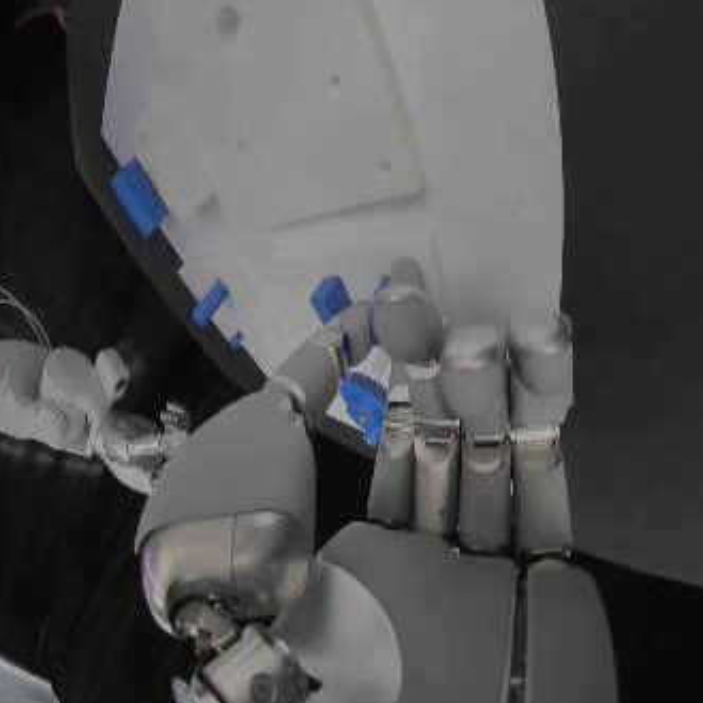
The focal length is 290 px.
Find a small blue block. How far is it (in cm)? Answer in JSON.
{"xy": [330, 295], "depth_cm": 15.3}
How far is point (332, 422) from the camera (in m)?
0.439
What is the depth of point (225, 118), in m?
0.124
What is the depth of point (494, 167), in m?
0.087
